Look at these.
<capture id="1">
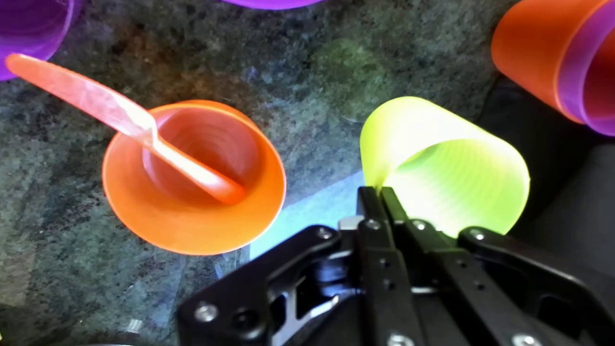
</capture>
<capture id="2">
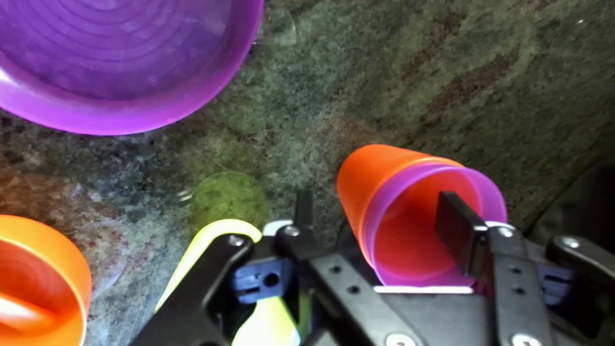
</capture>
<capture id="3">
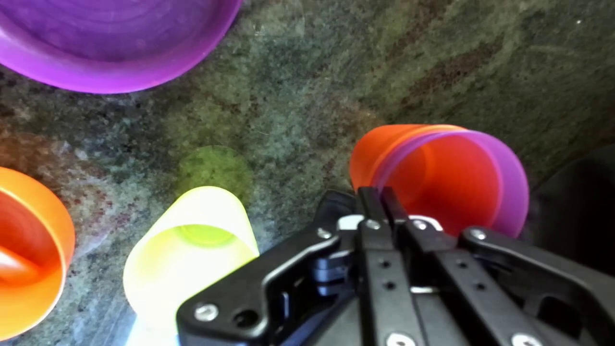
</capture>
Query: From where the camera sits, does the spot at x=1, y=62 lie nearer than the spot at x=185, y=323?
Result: no
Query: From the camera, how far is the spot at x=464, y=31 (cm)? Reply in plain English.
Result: In camera coordinates, the spot at x=464, y=31 has a depth of 27.0 centimeters.
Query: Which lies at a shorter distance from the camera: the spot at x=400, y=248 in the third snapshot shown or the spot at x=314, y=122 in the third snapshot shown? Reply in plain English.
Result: Between the spot at x=400, y=248 in the third snapshot shown and the spot at x=314, y=122 in the third snapshot shown, the one closer to the camera is the spot at x=400, y=248 in the third snapshot shown.
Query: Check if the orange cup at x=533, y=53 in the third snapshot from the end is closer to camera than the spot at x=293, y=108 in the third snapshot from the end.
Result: yes
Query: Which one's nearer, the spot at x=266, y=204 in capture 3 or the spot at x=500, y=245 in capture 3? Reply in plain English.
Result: From the camera's viewpoint, the closer of the spot at x=266, y=204 in capture 3 and the spot at x=500, y=245 in capture 3 is the spot at x=500, y=245 in capture 3.
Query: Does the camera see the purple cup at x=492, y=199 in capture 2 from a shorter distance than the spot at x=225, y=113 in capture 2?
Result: yes
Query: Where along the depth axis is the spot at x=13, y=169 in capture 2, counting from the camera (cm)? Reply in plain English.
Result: The distance between the lens and the spot at x=13, y=169 in capture 2 is 22.3 centimeters.
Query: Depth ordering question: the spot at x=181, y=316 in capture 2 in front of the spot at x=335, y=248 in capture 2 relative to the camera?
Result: yes
